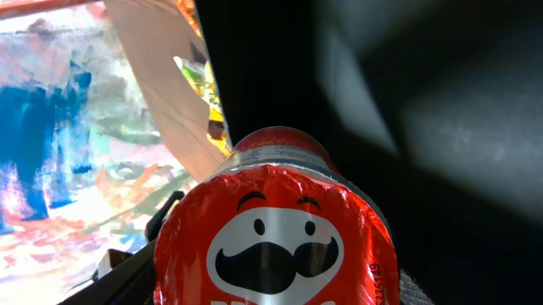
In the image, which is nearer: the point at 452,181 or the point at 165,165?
the point at 452,181

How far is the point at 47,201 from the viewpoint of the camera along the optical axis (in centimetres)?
102.4

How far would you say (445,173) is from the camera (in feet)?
0.495

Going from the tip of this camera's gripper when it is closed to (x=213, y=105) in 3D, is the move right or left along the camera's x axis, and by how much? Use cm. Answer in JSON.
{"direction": "left", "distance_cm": 6.6}

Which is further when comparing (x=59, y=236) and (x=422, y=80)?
(x=59, y=236)

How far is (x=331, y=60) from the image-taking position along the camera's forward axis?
0.176 meters

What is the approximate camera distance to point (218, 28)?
133 mm

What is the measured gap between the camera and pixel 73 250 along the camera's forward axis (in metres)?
1.189

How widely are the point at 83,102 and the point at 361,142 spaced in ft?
3.452

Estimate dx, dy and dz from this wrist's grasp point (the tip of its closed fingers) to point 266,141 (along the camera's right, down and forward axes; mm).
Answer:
(-1, -39, 6)

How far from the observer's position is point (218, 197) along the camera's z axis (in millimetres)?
70

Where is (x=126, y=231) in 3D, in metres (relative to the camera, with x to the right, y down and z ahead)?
(-0.689, 0.391, 1.326)

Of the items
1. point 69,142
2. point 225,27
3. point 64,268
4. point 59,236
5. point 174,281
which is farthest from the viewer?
point 64,268

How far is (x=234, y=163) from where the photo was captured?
7.8 cm

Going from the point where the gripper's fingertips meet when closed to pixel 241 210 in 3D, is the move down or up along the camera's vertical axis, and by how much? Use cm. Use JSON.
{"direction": "up", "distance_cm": 2.0}

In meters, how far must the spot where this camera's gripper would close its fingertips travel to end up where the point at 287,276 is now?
0.026

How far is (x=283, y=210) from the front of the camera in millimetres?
69

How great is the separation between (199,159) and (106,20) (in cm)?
64.2

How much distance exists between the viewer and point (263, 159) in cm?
7.5

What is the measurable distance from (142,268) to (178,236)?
0.011 meters

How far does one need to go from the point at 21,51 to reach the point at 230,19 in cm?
98.6

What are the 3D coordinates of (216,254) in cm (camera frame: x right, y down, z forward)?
(-1.3, 2.7, 7.1)

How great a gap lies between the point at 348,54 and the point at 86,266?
154.5 centimetres

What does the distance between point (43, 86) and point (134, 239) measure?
2.728ft

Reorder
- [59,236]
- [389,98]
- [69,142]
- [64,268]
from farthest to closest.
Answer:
[64,268] > [59,236] > [69,142] > [389,98]

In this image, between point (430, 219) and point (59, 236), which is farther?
point (59, 236)

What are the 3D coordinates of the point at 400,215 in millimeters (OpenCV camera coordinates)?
(92, 45, 193)
